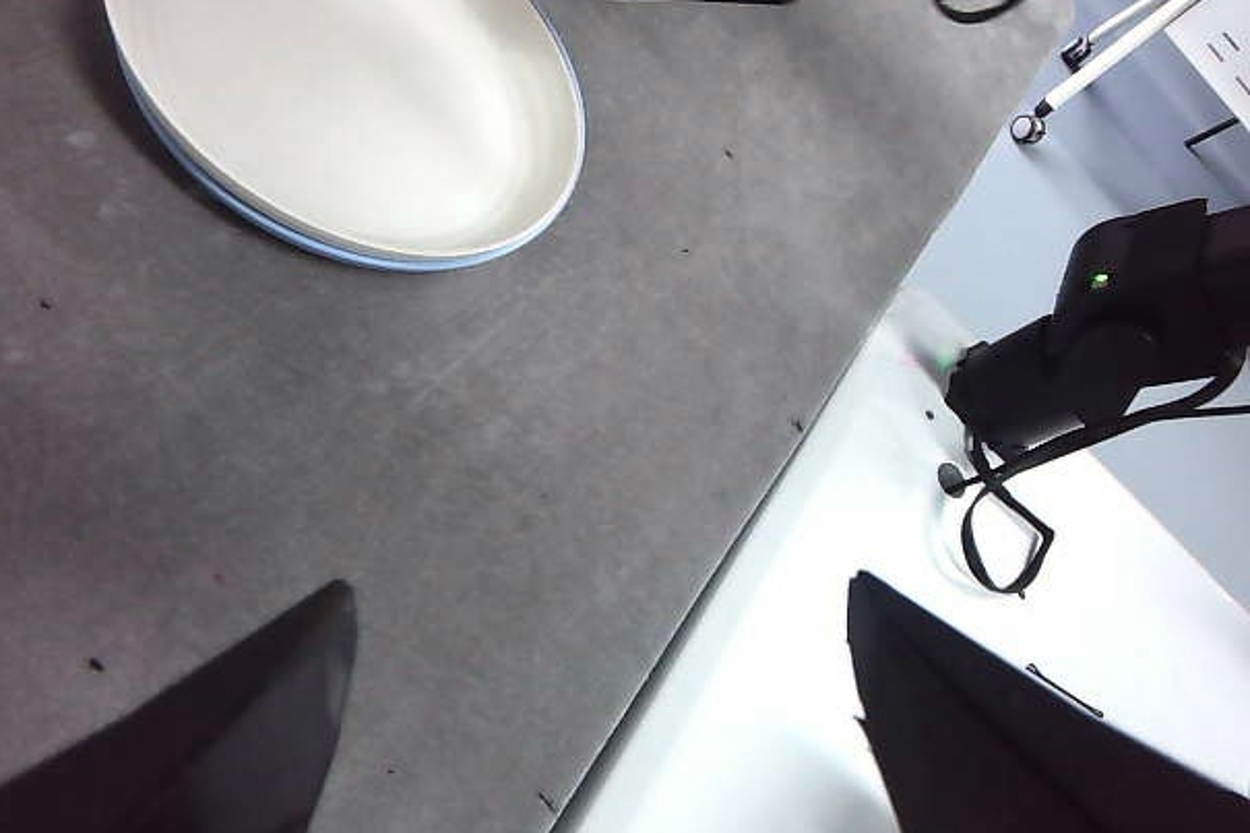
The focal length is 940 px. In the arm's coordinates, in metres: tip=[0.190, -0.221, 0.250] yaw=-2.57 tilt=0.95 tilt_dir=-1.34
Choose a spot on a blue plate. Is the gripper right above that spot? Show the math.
Blue plate: pixel (290, 238)
Spot straight below the gripper: (303, 788)
Offset right in the image: about -0.039 m
Offset up in the image: about 0.193 m
Image right, in the arm's axes = (cos(yaw), sin(yaw)) = (cos(-2.57), sin(-2.57)) = (-0.841, -0.541)
Image up, in the arm's axes = (-sin(yaw), cos(yaw)) = (0.541, -0.841)
Move = offset right * image right + offset up * image up = -0.039 * (-0.841, -0.541) + 0.193 * (0.541, -0.841) = (0.137, -0.141) m
Target = tip + move = (0.190, -0.221) + (0.137, -0.141) = (0.327, -0.362) m
Distance to move = sqrt(0.137^2 + (-0.141)^2) = 0.197 m
Lined up (within 0.02 m)? 0.197 >= 0.02, so no
